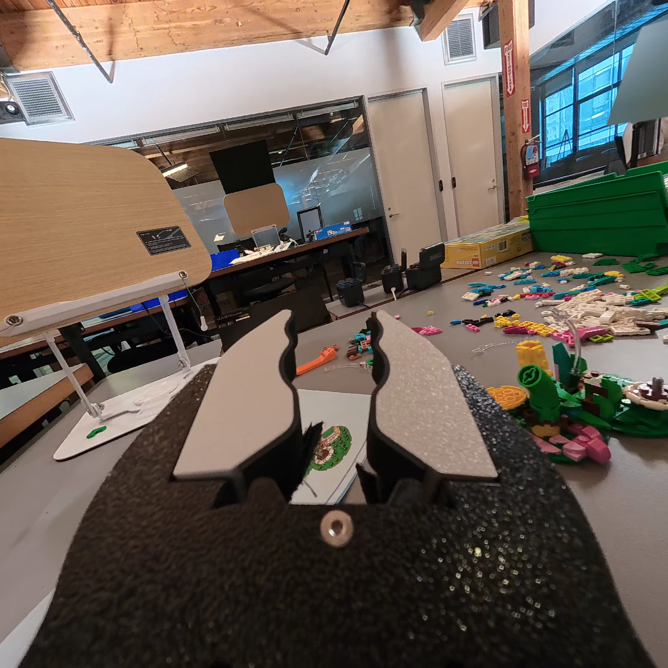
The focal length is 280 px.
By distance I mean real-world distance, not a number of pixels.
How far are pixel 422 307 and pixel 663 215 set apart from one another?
35.9cm

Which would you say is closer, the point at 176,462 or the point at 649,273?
the point at 176,462

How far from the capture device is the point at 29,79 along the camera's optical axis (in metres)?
2.688

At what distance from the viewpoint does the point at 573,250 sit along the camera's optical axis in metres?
0.586

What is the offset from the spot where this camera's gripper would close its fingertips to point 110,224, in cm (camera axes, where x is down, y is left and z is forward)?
(-14.6, 31.9, 25.6)

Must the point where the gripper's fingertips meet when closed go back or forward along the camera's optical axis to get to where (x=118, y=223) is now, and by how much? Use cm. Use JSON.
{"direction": "forward", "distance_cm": 26.4}

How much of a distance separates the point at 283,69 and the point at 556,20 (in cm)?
344.8

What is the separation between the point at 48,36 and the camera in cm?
263.6

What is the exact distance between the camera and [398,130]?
3.970 meters

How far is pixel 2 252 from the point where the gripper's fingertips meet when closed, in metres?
0.417

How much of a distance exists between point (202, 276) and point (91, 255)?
142 mm

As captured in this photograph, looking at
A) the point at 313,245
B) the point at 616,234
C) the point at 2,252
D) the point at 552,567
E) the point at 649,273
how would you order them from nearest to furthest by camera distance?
the point at 552,567 → the point at 2,252 → the point at 649,273 → the point at 616,234 → the point at 313,245

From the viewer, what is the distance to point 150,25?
282.7 cm

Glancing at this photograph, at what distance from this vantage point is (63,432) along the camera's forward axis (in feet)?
1.348

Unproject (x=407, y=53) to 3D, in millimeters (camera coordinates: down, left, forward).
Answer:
(-3691, -974, 3691)

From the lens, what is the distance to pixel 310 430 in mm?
261

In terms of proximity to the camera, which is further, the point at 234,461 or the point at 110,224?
the point at 110,224

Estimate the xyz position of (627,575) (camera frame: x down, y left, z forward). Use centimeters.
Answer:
(10.3, -12.5, 12.0)

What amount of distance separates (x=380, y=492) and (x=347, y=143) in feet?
15.023

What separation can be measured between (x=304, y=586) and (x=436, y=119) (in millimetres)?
5254

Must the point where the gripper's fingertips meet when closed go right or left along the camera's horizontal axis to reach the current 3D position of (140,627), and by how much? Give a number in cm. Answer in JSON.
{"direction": "left", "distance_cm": 2.7}

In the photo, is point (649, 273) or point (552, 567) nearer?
point (552, 567)

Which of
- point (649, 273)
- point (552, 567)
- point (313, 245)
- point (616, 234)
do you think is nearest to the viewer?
point (552, 567)

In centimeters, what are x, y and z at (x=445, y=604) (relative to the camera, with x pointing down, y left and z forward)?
(4.0, -1.6, 4.1)

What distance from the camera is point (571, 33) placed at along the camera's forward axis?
12.129ft

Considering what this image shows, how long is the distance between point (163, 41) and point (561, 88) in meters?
5.436

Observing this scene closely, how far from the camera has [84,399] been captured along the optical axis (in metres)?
0.378
